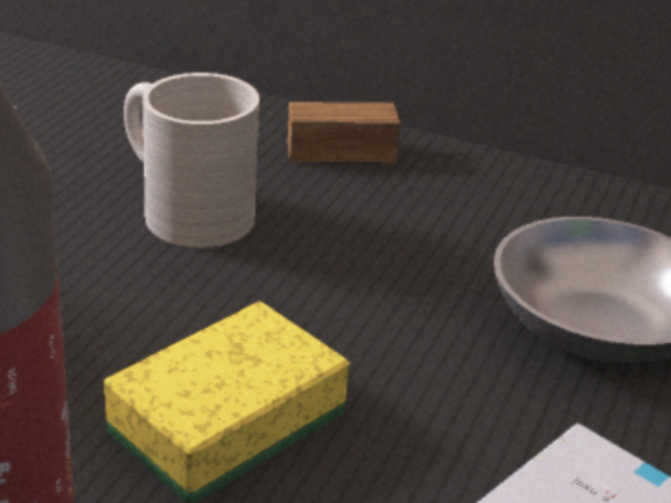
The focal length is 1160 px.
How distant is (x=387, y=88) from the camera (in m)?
0.99

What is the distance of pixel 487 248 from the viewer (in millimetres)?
680

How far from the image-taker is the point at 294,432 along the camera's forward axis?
0.53m

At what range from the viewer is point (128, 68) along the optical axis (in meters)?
0.86

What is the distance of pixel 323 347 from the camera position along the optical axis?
542 mm

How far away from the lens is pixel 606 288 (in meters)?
0.65

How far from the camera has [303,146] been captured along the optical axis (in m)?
0.74
